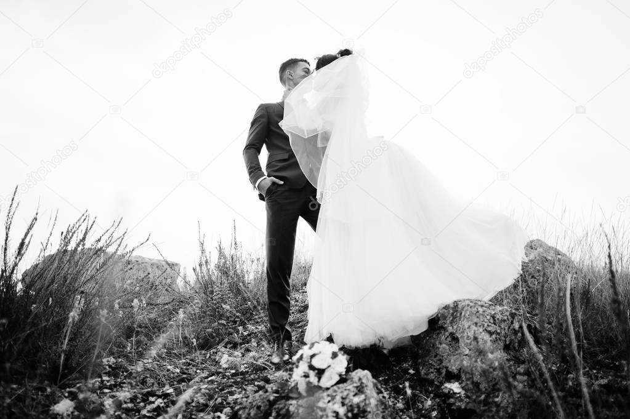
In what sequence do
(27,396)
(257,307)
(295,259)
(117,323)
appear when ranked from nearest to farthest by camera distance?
(27,396) → (117,323) → (257,307) → (295,259)

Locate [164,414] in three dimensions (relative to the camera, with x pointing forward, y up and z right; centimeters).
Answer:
(222, -123, -91)

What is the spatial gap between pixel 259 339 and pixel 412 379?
5.34ft

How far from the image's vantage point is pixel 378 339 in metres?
2.35

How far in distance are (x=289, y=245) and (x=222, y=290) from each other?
135cm

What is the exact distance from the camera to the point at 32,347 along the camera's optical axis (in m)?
2.19

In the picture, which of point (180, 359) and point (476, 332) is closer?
point (476, 332)

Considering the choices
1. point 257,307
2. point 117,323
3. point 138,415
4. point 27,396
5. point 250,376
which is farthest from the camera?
point 257,307

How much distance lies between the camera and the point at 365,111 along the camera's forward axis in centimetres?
306

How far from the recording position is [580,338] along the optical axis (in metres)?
2.64

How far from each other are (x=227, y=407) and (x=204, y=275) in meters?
2.36

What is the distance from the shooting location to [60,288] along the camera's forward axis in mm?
2518

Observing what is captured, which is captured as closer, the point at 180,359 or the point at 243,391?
the point at 243,391

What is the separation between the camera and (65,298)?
2488 mm

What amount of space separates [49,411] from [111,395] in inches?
17.0

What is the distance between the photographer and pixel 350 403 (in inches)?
64.7

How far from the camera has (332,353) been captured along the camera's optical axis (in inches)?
64.8

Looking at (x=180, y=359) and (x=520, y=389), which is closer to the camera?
(x=520, y=389)

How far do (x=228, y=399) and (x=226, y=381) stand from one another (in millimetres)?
259

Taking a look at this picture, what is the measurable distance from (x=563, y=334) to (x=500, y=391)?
1.05 metres

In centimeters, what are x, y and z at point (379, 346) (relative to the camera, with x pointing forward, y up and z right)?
(242, -90, 42)

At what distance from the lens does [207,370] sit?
9.34 ft

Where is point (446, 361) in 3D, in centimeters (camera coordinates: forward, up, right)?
(223, -92, 79)
